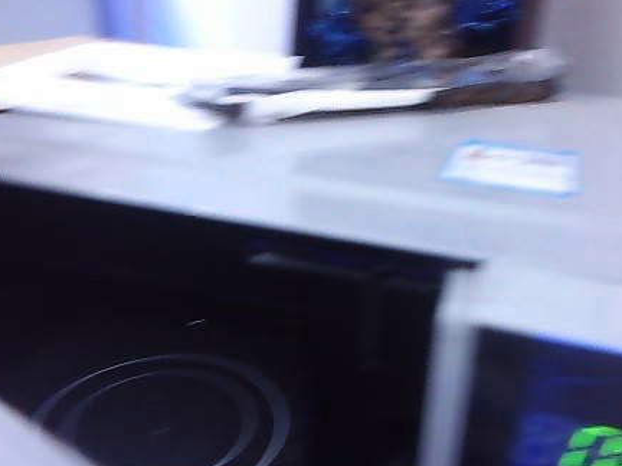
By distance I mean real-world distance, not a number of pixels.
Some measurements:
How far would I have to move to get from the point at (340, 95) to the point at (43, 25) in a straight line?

about 52.2 centimetres

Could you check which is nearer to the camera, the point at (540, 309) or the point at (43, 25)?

the point at (540, 309)

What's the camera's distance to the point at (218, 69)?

about 40.6 centimetres

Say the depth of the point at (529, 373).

about 13.8 centimetres

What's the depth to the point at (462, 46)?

about 57.8 centimetres

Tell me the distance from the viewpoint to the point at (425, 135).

about 29.3 centimetres

